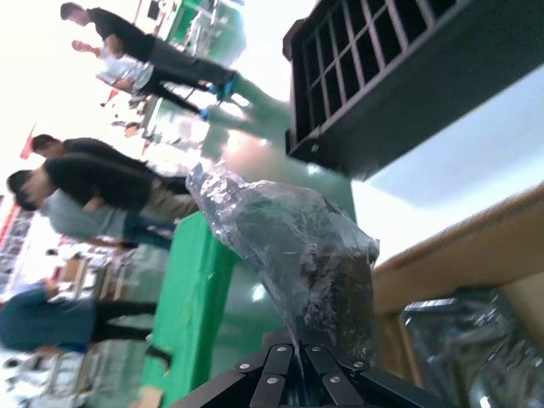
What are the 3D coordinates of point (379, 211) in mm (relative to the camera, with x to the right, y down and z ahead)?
(186, 15, 567)

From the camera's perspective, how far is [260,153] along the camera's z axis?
2788mm

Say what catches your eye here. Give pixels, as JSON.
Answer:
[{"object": "bag", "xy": [297, 247]}]

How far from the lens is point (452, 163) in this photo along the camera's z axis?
477 mm

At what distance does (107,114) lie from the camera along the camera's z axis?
19.563 ft

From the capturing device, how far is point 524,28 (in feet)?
1.202

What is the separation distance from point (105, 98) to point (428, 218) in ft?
22.812

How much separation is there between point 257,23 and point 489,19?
4000 millimetres

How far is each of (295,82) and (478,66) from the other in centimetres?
32.2

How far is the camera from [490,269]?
330 mm

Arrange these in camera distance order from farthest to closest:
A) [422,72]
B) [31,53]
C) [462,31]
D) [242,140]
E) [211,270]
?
[31,53] → [242,140] → [211,270] → [422,72] → [462,31]

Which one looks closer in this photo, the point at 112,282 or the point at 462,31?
the point at 462,31

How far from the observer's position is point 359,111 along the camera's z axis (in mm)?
469

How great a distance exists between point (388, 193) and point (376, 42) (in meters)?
0.238

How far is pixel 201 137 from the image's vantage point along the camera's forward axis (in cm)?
453.3

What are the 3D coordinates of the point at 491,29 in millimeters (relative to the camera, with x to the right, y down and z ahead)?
(246, -192, 366)

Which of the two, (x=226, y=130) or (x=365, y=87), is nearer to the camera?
(x=365, y=87)

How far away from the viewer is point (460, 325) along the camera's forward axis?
0.351 m
